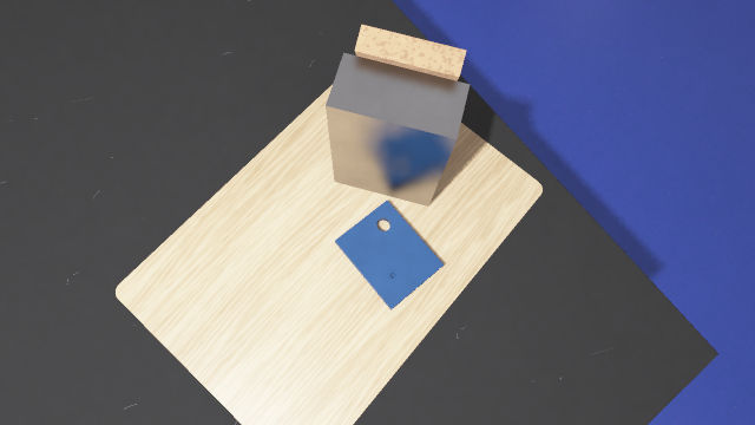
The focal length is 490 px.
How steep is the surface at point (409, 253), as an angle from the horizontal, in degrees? 0
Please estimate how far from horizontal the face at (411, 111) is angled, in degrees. 0
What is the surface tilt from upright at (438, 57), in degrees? 71
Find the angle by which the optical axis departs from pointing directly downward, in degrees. 19
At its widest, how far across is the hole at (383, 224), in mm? 16
